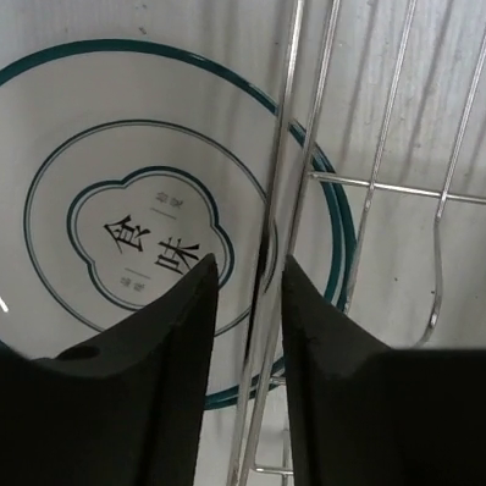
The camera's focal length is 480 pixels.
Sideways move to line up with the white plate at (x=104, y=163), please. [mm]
It's 72mm left.

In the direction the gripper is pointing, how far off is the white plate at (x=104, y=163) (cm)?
About 7.7cm, forward only.

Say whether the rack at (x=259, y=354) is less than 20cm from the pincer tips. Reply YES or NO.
YES

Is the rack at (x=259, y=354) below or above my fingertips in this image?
In the image, the rack at (x=259, y=354) is below the fingertips.

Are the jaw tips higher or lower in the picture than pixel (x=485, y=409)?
In the picture, the jaw tips appear higher than pixel (x=485, y=409).

